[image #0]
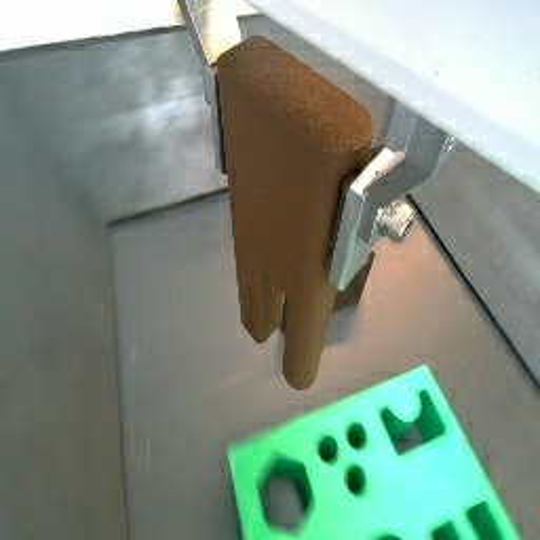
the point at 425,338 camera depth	44.3cm.
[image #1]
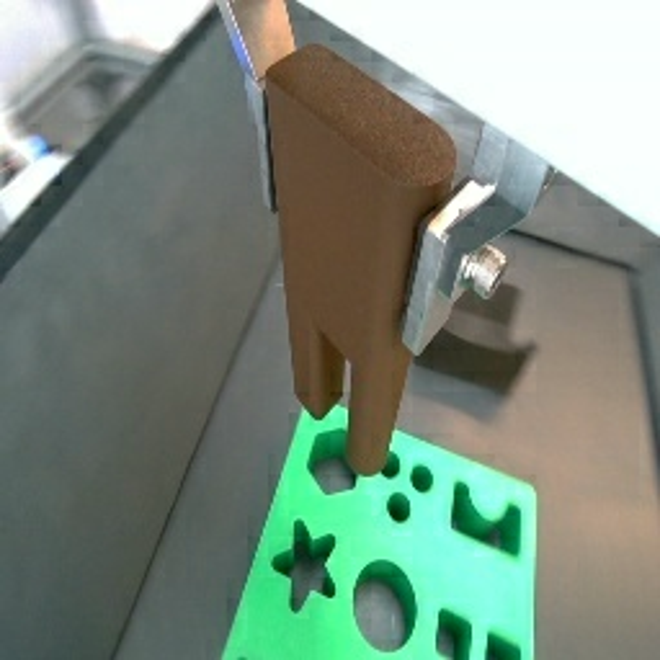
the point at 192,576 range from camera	38.0cm.
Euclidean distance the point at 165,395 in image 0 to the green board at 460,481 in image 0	31.7cm.
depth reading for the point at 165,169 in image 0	52.9cm.
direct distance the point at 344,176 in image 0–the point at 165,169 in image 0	46.2cm.
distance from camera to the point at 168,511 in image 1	39.9cm.
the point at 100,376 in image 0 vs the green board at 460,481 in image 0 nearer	The green board at 460,481 in image 0.
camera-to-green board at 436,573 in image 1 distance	34.0cm.
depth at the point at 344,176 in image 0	11.7cm.
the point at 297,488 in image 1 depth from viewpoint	37.0cm.
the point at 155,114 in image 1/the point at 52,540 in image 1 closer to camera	The point at 52,540 in image 1.
